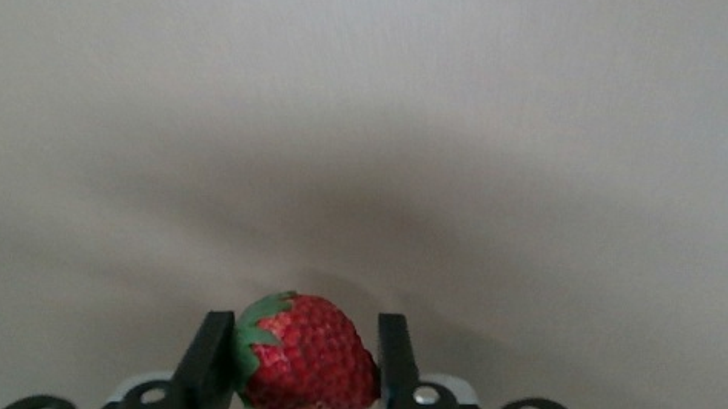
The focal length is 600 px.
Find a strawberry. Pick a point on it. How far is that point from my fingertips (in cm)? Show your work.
Where the fingertips would meet: pixel (303, 347), depth ≈ 16.4 cm
Strawberry: pixel (307, 369), depth ≈ 14.0 cm
Ahead = object depth - fingertip depth = 14.0 - 16.4 = -2.4 cm
Right of the fingertips ≈ 0.2 cm
Down from the fingertips ≈ -0.4 cm
Straight-line distance = √(ahead² + right² + down²) = √((-2.4)² + 0.2² + (-0.4)²) = 2.4 cm
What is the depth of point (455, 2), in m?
0.191
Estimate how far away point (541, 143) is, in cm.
19.5
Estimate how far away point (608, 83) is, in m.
0.192
